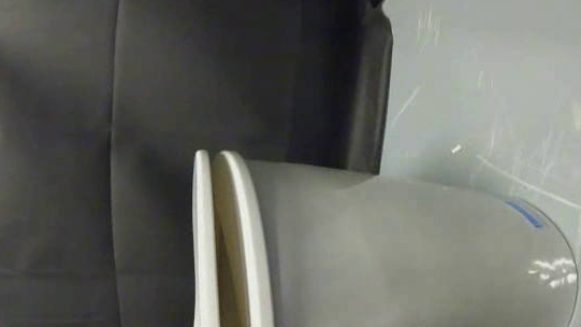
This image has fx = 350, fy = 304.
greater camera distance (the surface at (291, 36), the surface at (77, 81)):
the surface at (291, 36)
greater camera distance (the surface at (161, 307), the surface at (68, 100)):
the surface at (161, 307)
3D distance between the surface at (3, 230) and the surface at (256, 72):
642mm
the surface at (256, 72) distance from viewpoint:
677mm
